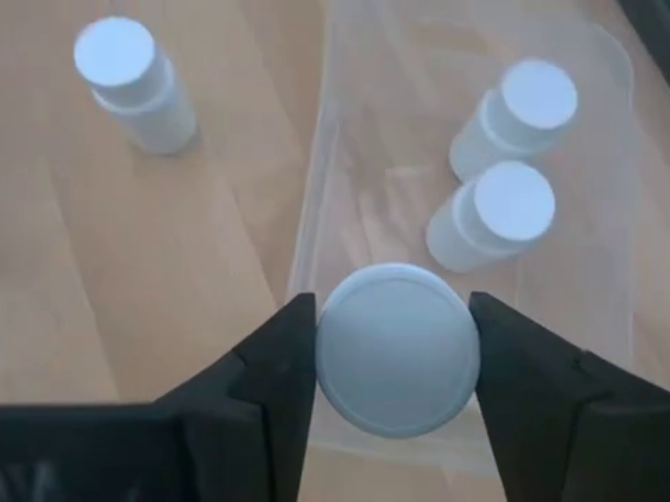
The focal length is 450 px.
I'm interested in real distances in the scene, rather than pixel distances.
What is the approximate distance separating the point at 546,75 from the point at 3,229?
11.45 inches

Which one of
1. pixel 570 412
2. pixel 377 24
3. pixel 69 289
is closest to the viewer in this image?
pixel 570 412

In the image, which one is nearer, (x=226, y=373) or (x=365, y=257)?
(x=226, y=373)

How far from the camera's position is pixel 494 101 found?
21.2 cm

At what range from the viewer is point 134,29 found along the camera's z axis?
20.4 cm

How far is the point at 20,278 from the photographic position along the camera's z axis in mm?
244

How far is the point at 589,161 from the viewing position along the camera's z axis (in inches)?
10.90

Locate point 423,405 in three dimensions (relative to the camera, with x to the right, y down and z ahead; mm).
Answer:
(19, 32, 95)

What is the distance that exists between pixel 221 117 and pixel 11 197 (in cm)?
12.5

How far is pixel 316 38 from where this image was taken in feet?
0.94

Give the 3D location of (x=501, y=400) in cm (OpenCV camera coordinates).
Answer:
(2.9, 2.6, 7.9)

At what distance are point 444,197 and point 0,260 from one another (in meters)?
0.25

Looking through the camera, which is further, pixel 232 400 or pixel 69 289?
pixel 69 289

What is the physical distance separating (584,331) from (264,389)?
24.3cm

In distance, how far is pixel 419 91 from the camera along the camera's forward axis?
28.1 centimetres

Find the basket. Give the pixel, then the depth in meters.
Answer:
(599, 265), 0.263 meters

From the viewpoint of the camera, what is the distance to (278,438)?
71 millimetres

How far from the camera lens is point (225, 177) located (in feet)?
0.86

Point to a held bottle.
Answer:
(395, 347)
